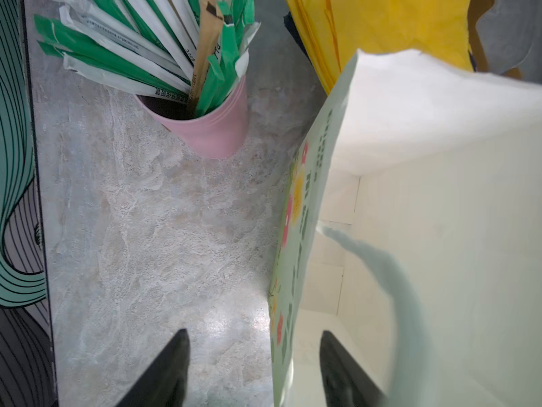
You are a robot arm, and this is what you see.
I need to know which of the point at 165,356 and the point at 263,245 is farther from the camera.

point at 263,245

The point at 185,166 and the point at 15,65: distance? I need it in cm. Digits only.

34.4

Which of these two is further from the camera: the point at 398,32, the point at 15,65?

point at 15,65

